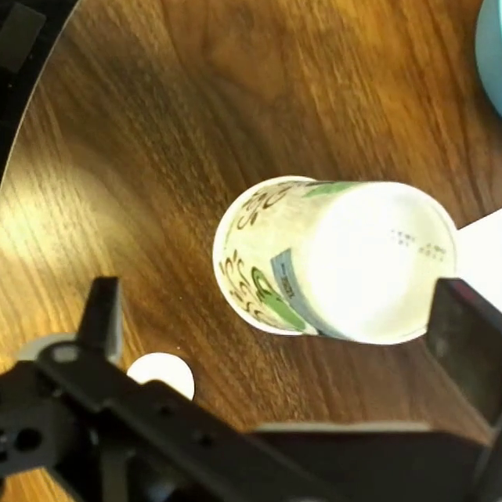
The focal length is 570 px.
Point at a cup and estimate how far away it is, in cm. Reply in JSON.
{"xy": [337, 248], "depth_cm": 20.9}
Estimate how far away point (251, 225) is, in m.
0.277
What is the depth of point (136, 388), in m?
0.098
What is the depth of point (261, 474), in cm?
7.5
